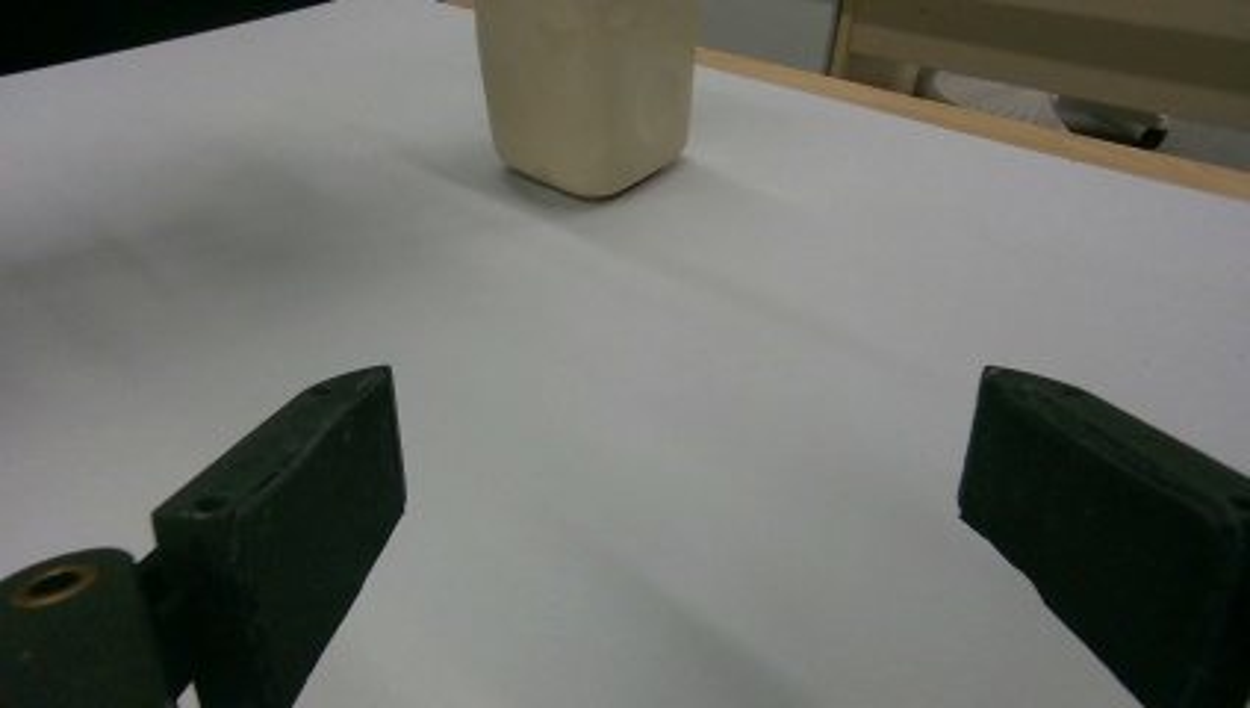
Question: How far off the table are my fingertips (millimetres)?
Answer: The tips are 70 mm up.

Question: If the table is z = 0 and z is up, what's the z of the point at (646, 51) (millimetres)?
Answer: It's 65 mm up.

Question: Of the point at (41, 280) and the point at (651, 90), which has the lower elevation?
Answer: It's the point at (41, 280).

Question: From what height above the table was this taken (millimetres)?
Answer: The camera is at 151 mm.

